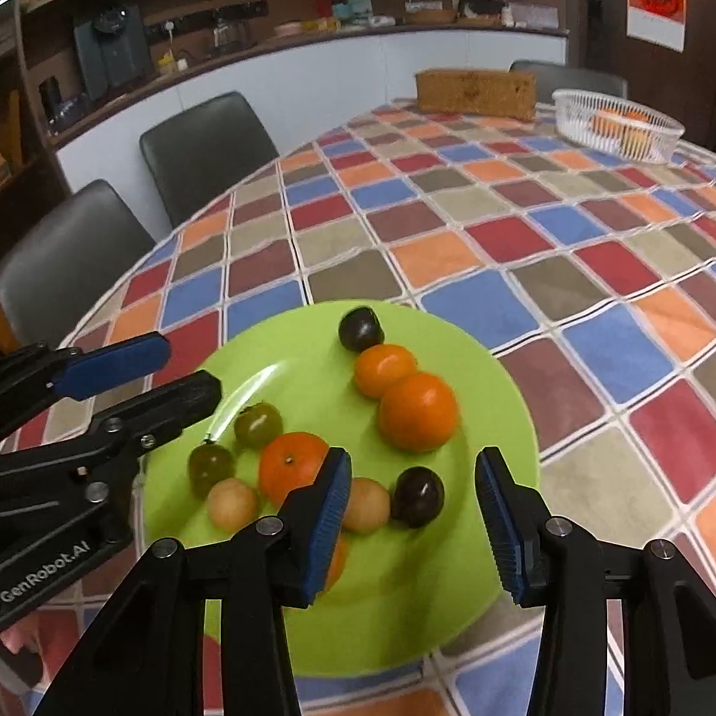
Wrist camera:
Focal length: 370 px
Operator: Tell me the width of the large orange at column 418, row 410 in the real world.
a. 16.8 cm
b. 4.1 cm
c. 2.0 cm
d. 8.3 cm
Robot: b. 4.1 cm
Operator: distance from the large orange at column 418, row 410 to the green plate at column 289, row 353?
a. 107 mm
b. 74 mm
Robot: a. 107 mm
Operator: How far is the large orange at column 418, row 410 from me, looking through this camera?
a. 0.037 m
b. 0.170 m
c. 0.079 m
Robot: b. 0.170 m
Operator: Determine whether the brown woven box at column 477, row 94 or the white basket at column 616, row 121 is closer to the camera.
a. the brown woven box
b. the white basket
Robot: b. the white basket
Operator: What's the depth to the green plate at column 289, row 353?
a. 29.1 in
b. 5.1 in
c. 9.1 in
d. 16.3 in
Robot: c. 9.1 in
